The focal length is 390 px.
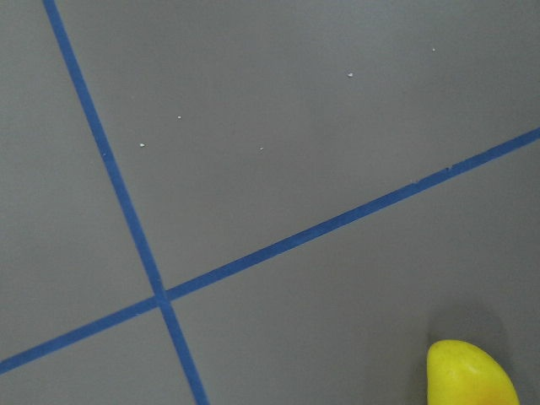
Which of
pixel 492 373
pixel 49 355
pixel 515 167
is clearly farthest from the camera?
pixel 515 167

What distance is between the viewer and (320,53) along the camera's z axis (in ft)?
1.143

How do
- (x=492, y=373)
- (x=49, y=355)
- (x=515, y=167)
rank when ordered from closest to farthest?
(x=492, y=373)
(x=49, y=355)
(x=515, y=167)

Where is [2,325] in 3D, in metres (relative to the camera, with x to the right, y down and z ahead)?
(-0.221, 0.100, 0.323)

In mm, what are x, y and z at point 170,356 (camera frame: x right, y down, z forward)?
(-82, 126, 324)

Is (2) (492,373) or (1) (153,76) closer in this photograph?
(2) (492,373)

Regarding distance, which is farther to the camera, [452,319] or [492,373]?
[452,319]

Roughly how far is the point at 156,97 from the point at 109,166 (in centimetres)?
7.3

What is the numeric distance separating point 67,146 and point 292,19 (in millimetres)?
226

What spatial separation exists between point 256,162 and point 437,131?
16.2 centimetres

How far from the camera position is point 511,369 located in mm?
328

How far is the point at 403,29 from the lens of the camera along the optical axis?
352 mm

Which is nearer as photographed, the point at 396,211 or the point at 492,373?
the point at 492,373

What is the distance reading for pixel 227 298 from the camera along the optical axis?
32.9 centimetres

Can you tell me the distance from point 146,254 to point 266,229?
4.06 inches

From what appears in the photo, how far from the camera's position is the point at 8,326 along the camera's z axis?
0.323 m

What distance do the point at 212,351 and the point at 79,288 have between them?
0.401 ft

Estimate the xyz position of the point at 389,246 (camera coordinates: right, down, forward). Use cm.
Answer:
(10.2, 3.7, 33.6)

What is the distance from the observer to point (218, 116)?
34.2 centimetres

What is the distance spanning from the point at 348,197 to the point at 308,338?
0.406 feet

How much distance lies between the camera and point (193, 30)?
348mm

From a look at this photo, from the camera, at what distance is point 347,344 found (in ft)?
1.075

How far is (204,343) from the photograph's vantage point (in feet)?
1.066
